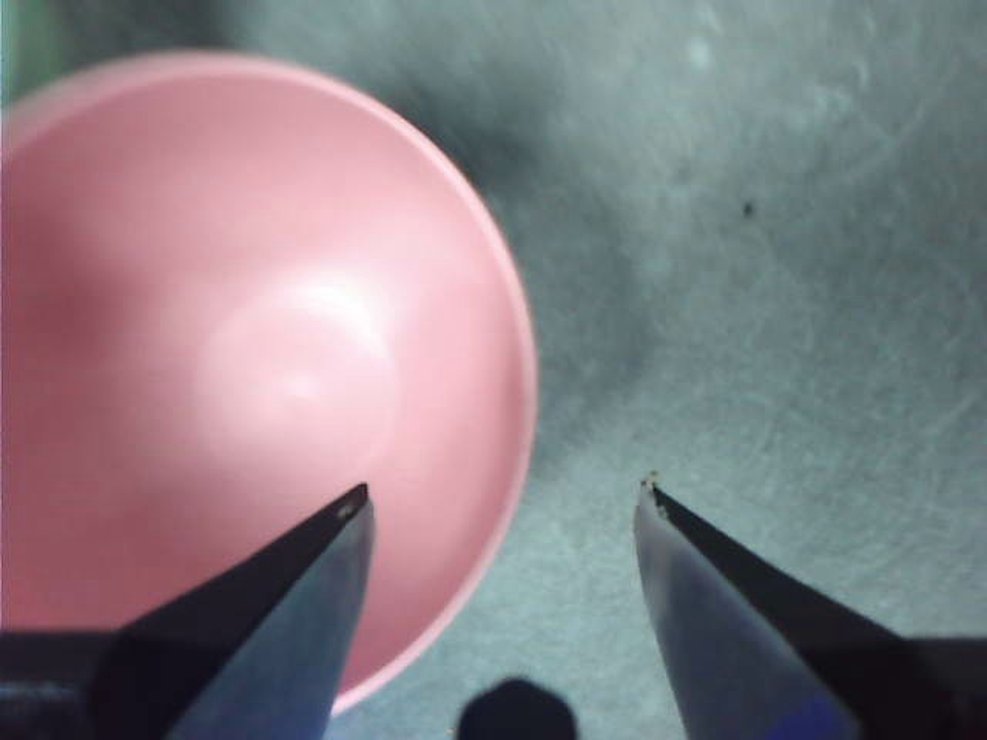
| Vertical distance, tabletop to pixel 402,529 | 4 centimeters. |
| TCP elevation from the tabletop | 11 centimeters. |
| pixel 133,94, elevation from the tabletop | 7 centimeters. |
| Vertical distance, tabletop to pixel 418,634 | 8 centimeters. |
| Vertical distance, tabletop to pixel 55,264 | 6 centimeters. |
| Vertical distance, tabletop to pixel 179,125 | 6 centimeters. |
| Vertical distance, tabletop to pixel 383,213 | 3 centimeters. |
